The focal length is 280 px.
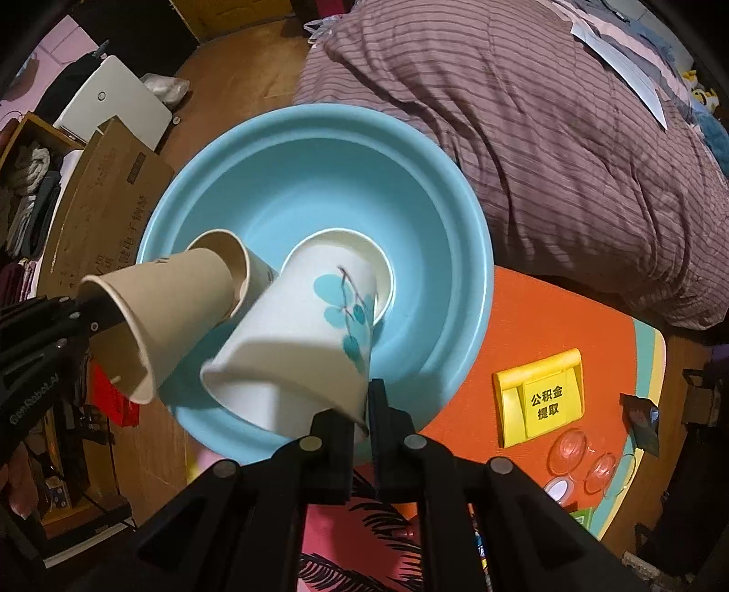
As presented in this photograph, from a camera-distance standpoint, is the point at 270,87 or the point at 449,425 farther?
the point at 270,87

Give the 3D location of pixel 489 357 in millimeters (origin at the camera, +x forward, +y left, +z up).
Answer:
(229, -118, -35)

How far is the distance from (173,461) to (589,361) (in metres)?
1.34

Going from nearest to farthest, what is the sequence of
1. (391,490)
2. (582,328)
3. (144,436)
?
1. (391,490)
2. (582,328)
3. (144,436)

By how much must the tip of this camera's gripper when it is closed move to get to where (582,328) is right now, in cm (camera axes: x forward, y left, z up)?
(7.7, -21.7, 2.7)

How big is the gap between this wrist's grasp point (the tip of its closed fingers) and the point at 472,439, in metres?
0.16

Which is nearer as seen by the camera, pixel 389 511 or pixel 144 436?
pixel 389 511

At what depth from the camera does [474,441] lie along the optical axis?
0.732 feet

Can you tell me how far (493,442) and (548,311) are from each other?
0.434 ft

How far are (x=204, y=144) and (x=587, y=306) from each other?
168.2 centimetres

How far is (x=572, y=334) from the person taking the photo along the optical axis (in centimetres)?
20.9

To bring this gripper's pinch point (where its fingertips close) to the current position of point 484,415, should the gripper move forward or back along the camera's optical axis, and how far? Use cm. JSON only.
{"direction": "forward", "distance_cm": 9.5}

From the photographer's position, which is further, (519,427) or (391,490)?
(519,427)

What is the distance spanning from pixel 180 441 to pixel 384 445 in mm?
1158

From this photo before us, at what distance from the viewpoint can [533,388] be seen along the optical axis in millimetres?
211

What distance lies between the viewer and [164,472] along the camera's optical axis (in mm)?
896

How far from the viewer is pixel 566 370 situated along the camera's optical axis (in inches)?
8.05

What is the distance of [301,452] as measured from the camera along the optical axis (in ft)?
0.25

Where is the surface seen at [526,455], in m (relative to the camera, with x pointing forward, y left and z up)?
(0.209, -0.162, -0.132)

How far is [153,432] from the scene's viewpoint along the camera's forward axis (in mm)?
928

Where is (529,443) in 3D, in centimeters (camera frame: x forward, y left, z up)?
(21.0, -16.4, -12.0)

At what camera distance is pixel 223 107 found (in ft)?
3.80

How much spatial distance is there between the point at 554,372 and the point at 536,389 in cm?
2.4

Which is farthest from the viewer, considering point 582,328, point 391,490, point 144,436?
point 144,436

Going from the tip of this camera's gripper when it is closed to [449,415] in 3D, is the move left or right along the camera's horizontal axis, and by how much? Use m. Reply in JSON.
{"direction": "right", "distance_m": 0.082}

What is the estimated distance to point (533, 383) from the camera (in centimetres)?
21.2

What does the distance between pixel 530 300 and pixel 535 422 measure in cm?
11.3
